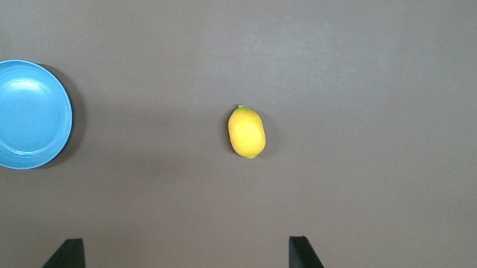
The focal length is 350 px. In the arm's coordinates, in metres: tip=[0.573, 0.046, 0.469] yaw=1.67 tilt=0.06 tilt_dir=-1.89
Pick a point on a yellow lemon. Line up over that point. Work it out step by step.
Yellow lemon: at (247, 132)
Where the gripper would land: (217, 125)
Error right in the picture ≈ 0.051 m
Error up in the picture ≈ -0.004 m
Picture right, in the arm's axes = (cos(yaw), sin(yaw)) = (cos(1.67), sin(1.67)) = (-0.099, 0.995)
Picture up, in the arm's axes = (-sin(yaw), cos(yaw)) = (-0.995, -0.099)
Move = error right × picture right + error up × picture up = 0.051 × (-0.099, 0.995) + (-0.004) × (-0.995, -0.099) = (-0.001, 0.051) m
New position = tip + move = (0.573, 0.046) + (-0.001, 0.051) = (0.572, 0.097) m
Distance to move = √((-0.001)² + 0.051²) = 0.051 m
Lined up already (within 0.02 m)? 0.051 ≥ 0.02, so no
